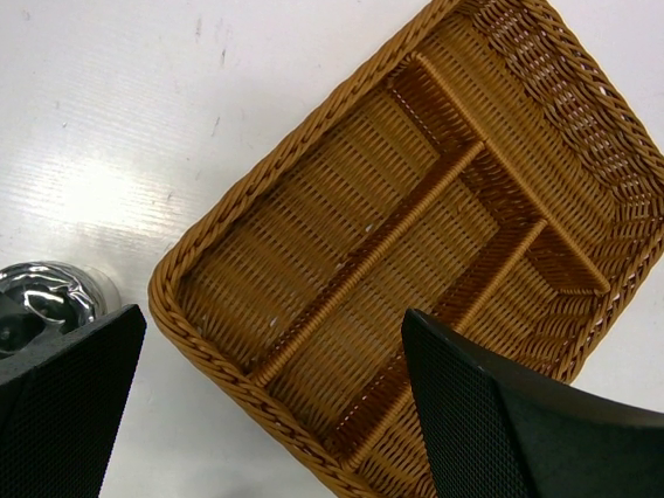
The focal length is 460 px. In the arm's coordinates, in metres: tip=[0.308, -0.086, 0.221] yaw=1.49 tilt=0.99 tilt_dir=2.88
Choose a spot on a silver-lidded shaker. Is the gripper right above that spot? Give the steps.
Silver-lidded shaker: at (33, 310)
Going straight down, the gripper lands at: (212, 304)
Error right in the picture ≈ -0.095 m
Error up in the picture ≈ -0.003 m
Picture right, in the arm's axes = (cos(yaw), sin(yaw)) = (cos(1.49), sin(1.49)) = (0.081, 0.997)
Picture up, in the arm's axes = (-sin(yaw), cos(yaw)) = (-0.997, 0.081)
Move = error right * picture right + error up * picture up = -0.095 * (0.081, 0.997) + (-0.003) * (-0.997, 0.081) = (-0.005, -0.095) m
New position = tip + move = (0.308, -0.086) + (-0.005, -0.095) = (0.303, -0.181) m
Distance to move = sqrt((-0.005)^2 + (-0.095)^2) = 0.095 m
Lined up (within 0.02 m)? 0.095 >= 0.02, so no
